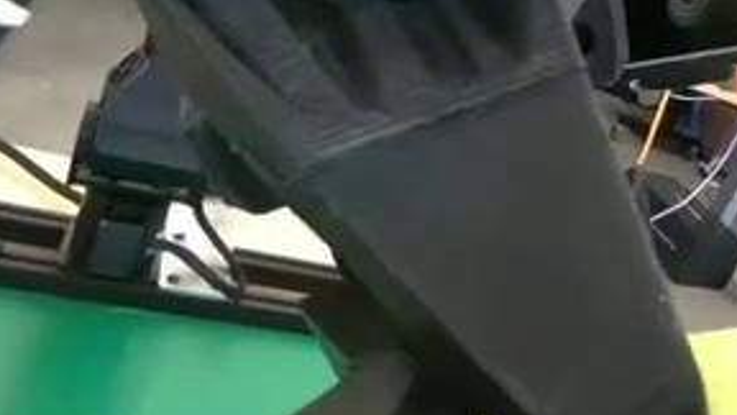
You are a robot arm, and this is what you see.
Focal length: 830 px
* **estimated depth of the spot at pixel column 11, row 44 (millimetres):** 2617
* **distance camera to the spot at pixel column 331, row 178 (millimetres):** 73
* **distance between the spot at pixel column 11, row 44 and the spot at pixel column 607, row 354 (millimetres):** 2793
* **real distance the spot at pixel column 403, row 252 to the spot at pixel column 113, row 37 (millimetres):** 3042
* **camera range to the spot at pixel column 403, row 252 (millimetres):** 69
